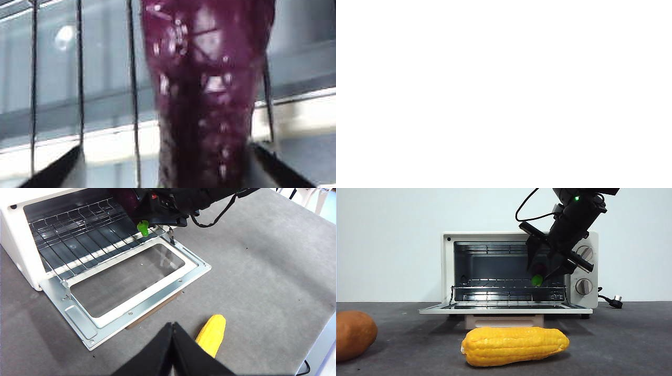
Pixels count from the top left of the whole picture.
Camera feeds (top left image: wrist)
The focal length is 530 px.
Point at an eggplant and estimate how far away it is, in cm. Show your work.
Pixel: (206, 22)
Opposite edges: (144, 39), (270, 35)
Apparent span = sqrt((270 - 144)**2 + (39 - 35)**2) = 126 px
Real span ~ 2.7 cm
Distance = focal length * real span / apparent span = 530 * 2.7 / 126 = 11.4 cm
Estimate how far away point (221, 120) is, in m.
0.113
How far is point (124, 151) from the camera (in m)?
0.226
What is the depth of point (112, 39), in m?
0.257
